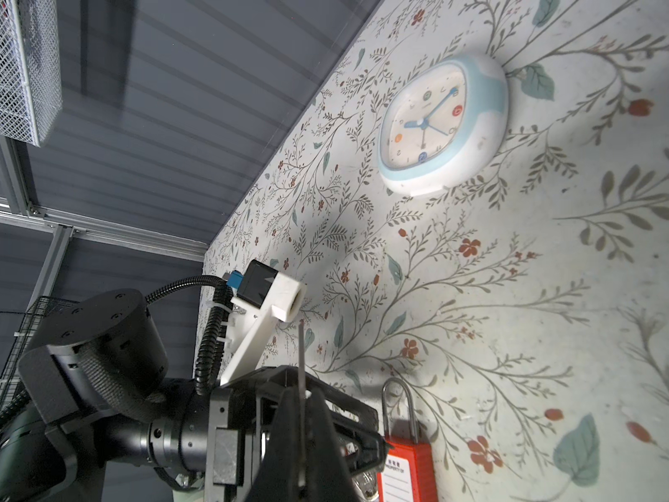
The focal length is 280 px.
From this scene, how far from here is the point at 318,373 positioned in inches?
13.07

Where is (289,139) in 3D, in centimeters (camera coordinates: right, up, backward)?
(-8.8, 19.7, -51.7)

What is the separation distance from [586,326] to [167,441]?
26.2 cm

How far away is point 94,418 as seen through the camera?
169mm

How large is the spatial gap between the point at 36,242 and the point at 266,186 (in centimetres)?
64.7

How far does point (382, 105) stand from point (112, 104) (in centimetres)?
48.5

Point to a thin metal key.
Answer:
[301,347]

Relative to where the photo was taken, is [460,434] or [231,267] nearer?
[460,434]

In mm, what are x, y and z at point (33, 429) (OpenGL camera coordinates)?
(-212, -118, -178)

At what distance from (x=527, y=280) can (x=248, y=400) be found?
0.195m

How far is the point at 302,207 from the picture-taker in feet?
1.414

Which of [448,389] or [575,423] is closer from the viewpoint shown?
[575,423]

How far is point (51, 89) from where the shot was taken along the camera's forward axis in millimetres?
359

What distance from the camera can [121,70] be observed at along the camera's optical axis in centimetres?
41.9

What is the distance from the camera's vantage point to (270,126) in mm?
558

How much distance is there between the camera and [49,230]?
672 mm

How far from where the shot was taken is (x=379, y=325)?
275 mm

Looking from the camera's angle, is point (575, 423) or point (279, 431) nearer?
point (279, 431)
